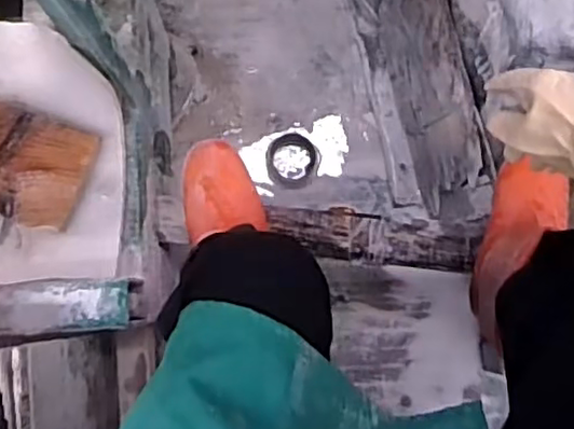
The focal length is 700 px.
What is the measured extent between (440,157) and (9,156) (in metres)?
0.652

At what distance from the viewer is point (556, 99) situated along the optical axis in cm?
47.8

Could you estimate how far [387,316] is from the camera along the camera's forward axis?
1166 mm

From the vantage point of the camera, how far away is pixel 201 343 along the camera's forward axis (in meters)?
0.469

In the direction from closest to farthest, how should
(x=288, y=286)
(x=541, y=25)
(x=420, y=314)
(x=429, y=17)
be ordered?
(x=288, y=286) < (x=541, y=25) < (x=429, y=17) < (x=420, y=314)

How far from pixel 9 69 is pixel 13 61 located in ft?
0.035

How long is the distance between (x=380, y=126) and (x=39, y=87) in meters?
0.608

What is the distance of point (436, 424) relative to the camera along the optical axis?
563 mm

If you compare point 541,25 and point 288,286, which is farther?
point 541,25

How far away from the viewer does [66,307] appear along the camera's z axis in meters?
0.703

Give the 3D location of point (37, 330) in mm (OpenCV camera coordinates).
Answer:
(-246, 113, 700)

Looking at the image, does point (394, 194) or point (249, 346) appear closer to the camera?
point (249, 346)

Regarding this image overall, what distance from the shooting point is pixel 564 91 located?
0.487 meters

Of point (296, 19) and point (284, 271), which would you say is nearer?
point (284, 271)

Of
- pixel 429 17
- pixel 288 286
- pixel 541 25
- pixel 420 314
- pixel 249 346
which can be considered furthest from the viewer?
pixel 420 314

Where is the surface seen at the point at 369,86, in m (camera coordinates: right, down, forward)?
(0.147, -0.227, 1.221)

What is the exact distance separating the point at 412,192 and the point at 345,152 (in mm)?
133

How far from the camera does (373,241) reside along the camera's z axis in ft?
2.861

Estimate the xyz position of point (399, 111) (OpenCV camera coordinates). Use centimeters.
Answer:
(19.7, -18.0, 120.6)

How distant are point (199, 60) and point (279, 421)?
0.859m

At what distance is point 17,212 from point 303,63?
622mm

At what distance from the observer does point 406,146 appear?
1202mm

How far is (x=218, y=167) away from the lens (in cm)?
85.0
